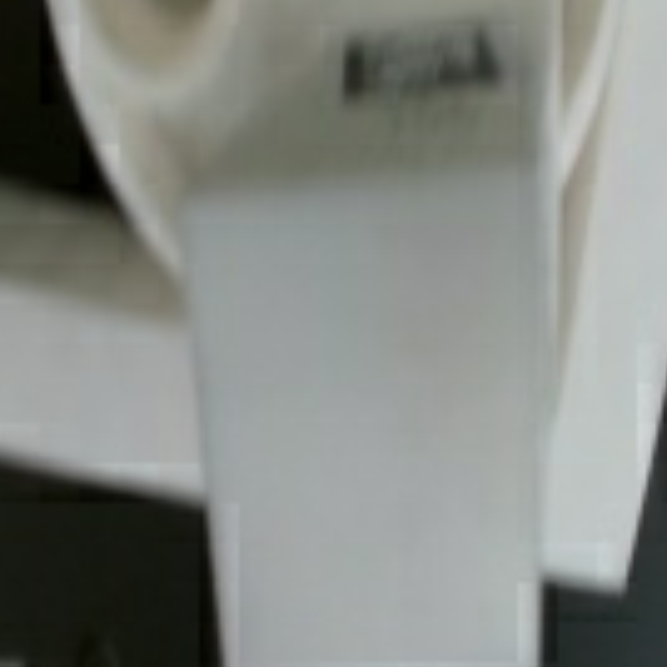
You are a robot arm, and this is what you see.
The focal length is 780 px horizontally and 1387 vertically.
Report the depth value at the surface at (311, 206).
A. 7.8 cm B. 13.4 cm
A. 7.8 cm
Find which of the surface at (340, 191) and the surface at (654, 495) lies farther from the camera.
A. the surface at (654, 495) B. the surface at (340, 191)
A. the surface at (654, 495)
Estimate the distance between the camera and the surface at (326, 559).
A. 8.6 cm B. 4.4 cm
A. 8.6 cm
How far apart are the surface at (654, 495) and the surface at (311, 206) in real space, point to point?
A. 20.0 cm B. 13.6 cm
B. 13.6 cm
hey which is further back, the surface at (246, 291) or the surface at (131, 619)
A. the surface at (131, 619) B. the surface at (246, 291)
A. the surface at (131, 619)
